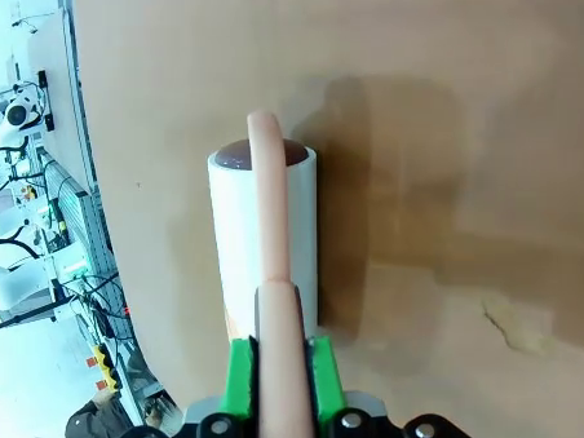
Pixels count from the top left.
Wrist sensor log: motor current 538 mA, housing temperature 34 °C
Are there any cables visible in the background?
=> Yes, there are dark cables among the equipment in the background.
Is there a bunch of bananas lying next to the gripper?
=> No, there isn't.
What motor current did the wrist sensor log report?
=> The log reported a motor current of 538 mA.
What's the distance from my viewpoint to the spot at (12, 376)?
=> 331.4 centimeters
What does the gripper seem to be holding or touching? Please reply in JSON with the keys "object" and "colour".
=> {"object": "cylinder", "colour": "white"}
